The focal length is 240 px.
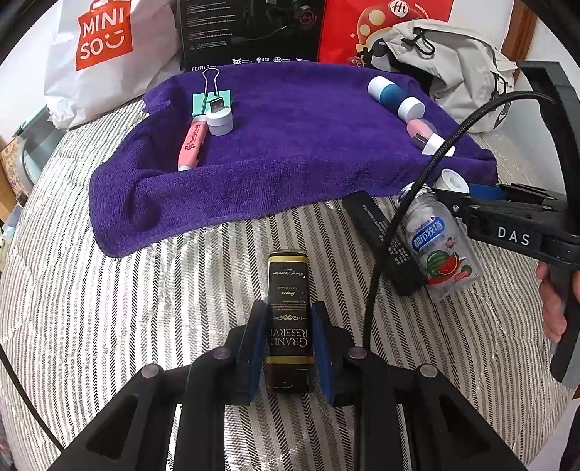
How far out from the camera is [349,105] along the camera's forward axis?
9.72 inches

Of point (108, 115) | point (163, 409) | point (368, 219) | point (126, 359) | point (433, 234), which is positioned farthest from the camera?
point (108, 115)

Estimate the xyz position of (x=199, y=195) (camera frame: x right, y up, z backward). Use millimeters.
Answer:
(-54, 24, -134)

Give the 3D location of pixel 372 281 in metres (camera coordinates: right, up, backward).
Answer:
(0.050, -0.027, -0.135)

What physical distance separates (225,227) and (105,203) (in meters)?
0.081

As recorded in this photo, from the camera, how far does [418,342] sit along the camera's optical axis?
0.117 metres

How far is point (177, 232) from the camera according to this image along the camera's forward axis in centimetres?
14.4

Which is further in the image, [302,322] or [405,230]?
[405,230]

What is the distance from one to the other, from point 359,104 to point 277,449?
1.095 ft

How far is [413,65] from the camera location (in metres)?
0.239

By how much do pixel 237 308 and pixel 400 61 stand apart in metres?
0.382

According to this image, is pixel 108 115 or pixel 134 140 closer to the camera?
pixel 134 140

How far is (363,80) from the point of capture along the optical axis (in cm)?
26.9

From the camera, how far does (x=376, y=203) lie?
6.70 inches

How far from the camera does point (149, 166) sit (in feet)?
0.450

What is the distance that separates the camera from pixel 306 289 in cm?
12.3

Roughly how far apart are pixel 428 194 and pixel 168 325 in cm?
18.7
